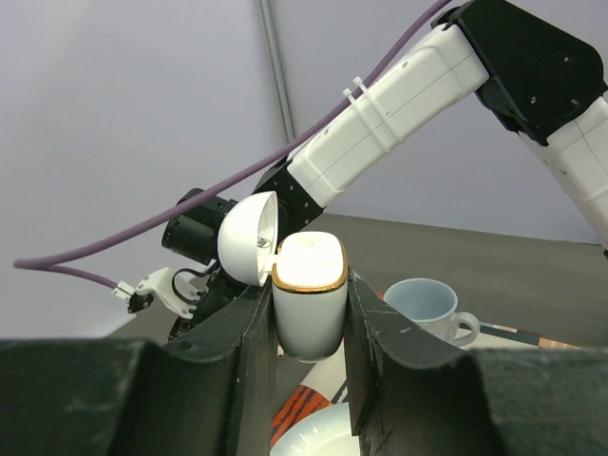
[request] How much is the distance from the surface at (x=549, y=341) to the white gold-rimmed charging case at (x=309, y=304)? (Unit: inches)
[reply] about 19.2 in
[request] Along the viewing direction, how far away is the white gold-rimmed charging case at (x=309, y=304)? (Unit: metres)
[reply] about 0.104 m
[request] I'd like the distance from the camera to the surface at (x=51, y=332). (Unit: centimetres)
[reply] about 61.5 cm
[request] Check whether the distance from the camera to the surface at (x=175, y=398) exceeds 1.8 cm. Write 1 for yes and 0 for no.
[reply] 1
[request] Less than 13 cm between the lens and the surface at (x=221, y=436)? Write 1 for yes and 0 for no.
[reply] 1
